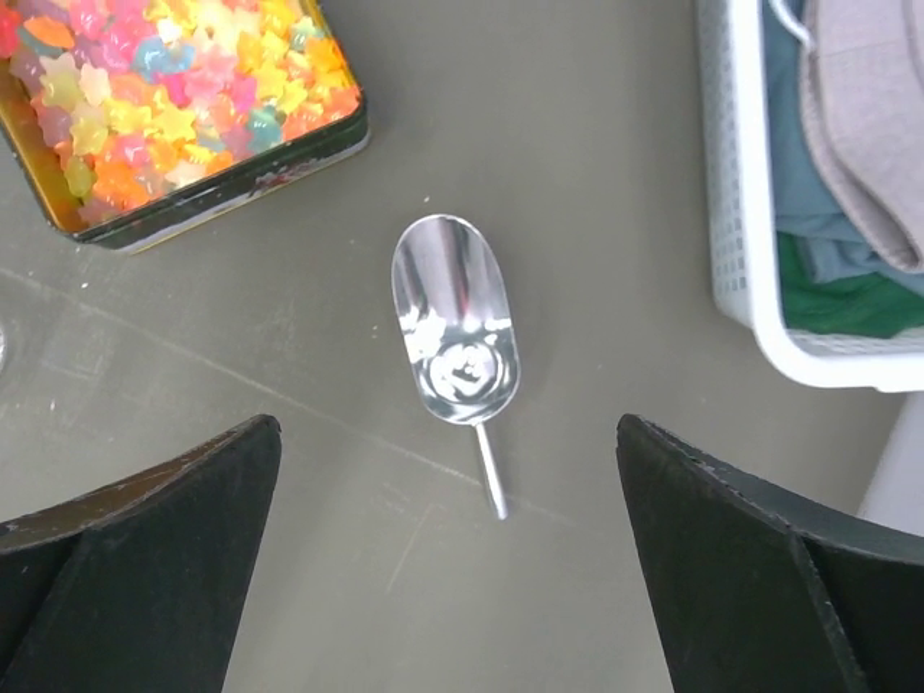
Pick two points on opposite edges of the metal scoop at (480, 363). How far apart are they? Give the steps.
Real size ≈ 5.9 cm
Opposite edges: (415, 380), (517, 354)
Size in pixels = √((517 − 415)² + (380 − 354)²) = 105 px
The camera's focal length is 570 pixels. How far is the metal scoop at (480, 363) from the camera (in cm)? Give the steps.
Distance from the camera = focal length × real size ÷ size in pixels = 570 × 5.9 ÷ 105 = 32.0 cm
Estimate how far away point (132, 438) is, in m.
0.330
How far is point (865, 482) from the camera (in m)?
0.378
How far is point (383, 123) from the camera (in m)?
0.342
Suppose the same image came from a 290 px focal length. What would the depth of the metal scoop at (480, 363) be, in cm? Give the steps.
Distance from the camera = focal length × real size ÷ size in pixels = 290 × 5.9 ÷ 105 = 16.3 cm
